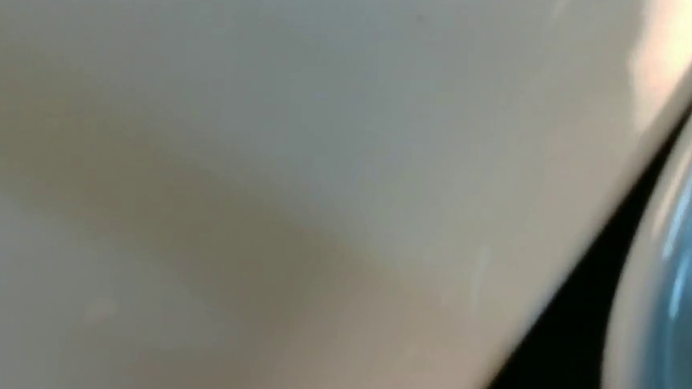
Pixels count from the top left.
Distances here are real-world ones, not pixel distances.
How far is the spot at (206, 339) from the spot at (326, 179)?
The straight-line distance between the spot at (206, 339) and the spot at (326, 179) is 29 millimeters.

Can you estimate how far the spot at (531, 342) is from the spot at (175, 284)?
The Euclidean distance from the spot at (175, 284) to the spot at (531, 342) measures 52 millimeters.

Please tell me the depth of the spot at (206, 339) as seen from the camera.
The picture puts the spot at (206, 339) at a depth of 105 millimeters.

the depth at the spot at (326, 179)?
The estimated depth of the spot at (326, 179) from the camera is 100 millimeters.

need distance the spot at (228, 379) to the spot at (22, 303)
As the crow flies, the spot at (228, 379) to the spot at (22, 303) is 29 millimeters.

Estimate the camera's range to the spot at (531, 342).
As far as I can tell, the spot at (531, 342) is 105 millimeters from the camera.

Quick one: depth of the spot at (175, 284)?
The distance between the lens and the spot at (175, 284) is 102 millimeters.

